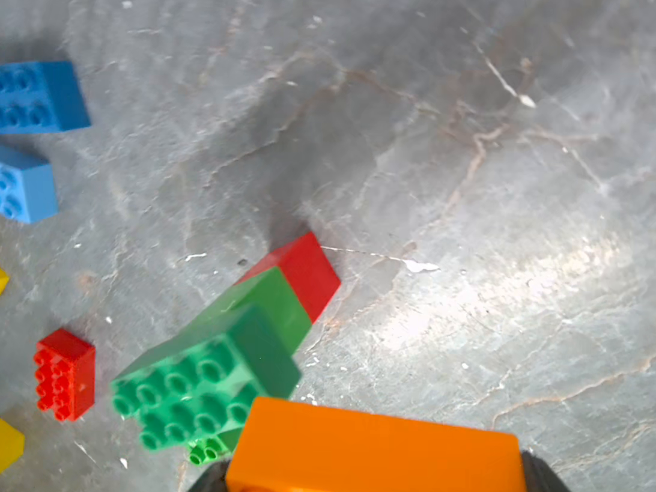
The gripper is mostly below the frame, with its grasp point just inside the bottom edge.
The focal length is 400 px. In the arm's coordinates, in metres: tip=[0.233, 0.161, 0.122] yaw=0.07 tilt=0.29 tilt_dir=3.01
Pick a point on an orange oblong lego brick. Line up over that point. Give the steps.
Orange oblong lego brick: pixel (376, 485)
Where the gripper would land: (380, 482)
Gap right in the picture: about 0.002 m
Gap up in the picture: about 0.009 m
Picture right, in the arm's axes = (cos(yaw), sin(yaw)) = (cos(0.07), sin(0.07)) = (0.998, 0.070)
Picture up, in the arm's axes = (-sin(yaw), cos(yaw)) = (-0.070, 0.998)
Move = gap right * picture right + gap up * picture up = 0.002 * (0.998, 0.070) + 0.009 * (-0.070, 0.998) = (0.001, 0.009) m
Target = tip + move = (0.233, 0.161) + (0.001, 0.009) = (0.234, 0.170) m
Distance to move = sqrt(0.001^2 + 0.009^2) = 0.009 m
Already lined up (within 0.02 m)? 0.009 < 0.02, so yes
